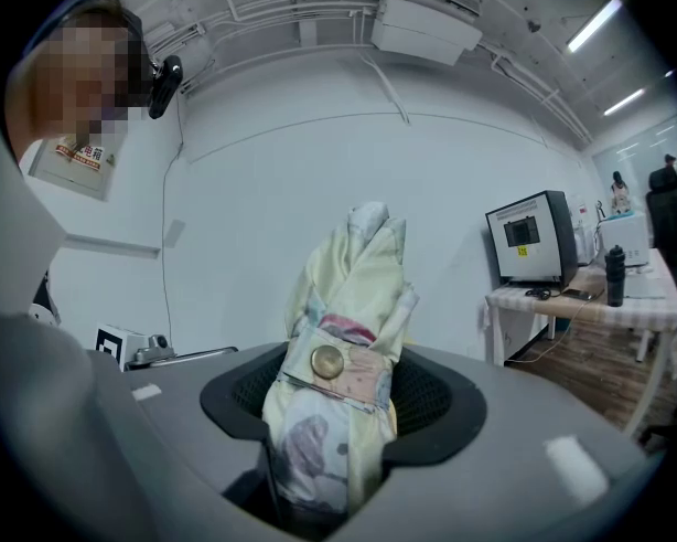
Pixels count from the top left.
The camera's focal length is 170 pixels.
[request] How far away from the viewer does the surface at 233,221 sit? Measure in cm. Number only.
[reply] 86.5
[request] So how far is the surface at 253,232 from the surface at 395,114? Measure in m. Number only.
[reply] 1.290
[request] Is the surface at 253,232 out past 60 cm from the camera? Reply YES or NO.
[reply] YES
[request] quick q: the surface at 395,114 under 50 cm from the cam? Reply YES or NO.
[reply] NO
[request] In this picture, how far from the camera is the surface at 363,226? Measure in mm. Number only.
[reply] 111
